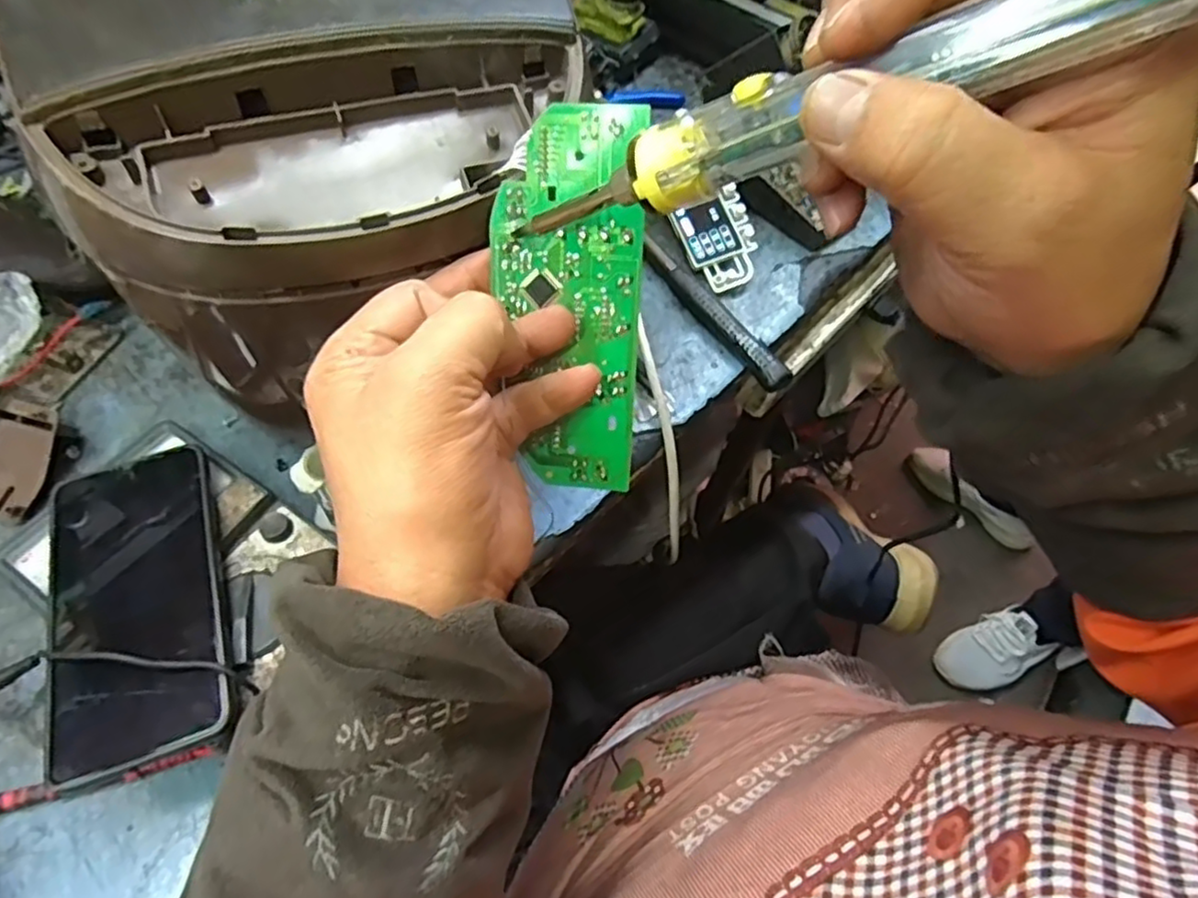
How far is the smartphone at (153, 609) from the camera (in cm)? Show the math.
Edges: (142, 459), (138, 766)
Actual size across the line of sight ≈ 15.0 cm
Size in pixels = √((142 - 138)² + (766 - 459)²) = 307 px
Focal length ≈ 690 px
Depth = focal length × actual size / size in pixels = 690 × 15.0 / 307 = 33.7 cm
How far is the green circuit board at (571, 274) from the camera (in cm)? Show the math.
Edges: (573, 103), (556, 485)
Actual size across the line of sight ≈ 16.0 cm
Size in pixels = √((573 - 556)² + (485 - 103)²) = 382 px
Depth = focal length × actual size / size in pixels = 690 × 16.0 / 382 = 28.9 cm
